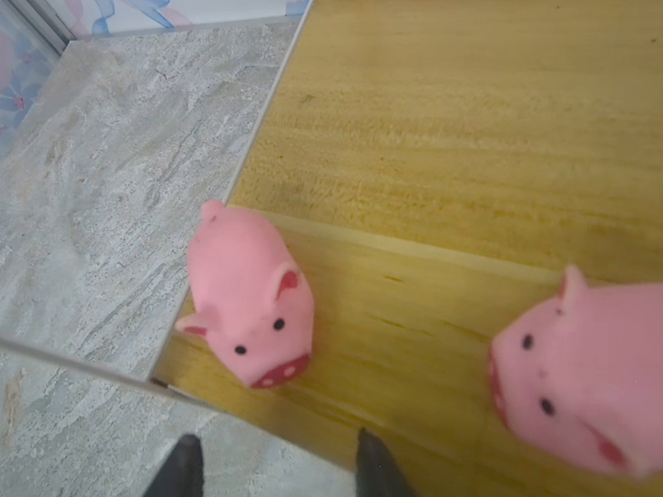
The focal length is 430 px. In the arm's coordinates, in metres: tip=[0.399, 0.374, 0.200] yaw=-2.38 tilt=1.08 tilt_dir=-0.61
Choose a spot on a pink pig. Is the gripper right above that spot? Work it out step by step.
Pink pig: pixel (641, 378)
Going straight down, the gripper lands at: (298, 467)
Offset right in the image ≈ 0.069 m
Offset up in the image ≈ 0.009 m
Image right, in the arm's axes = (cos(yaw), sin(yaw)) = (cos(-2.38), sin(-2.38)) = (-0.724, -0.690)
Image up, in the arm's axes = (-sin(yaw), cos(yaw)) = (0.690, -0.724)
Move = offset right × image right + offset up × image up = 0.069 × (-0.724, -0.690) + 0.009 × (0.690, -0.724) = (-0.044, -0.054) m
Target = tip + move = (0.399, 0.374) + (-0.044, -0.054) = (0.355, 0.320) m
Length of the move = √((-0.044)² + (-0.054)²) = 0.070 m
Lined up (within 0.02 m)? 0.070 ≥ 0.02, so no
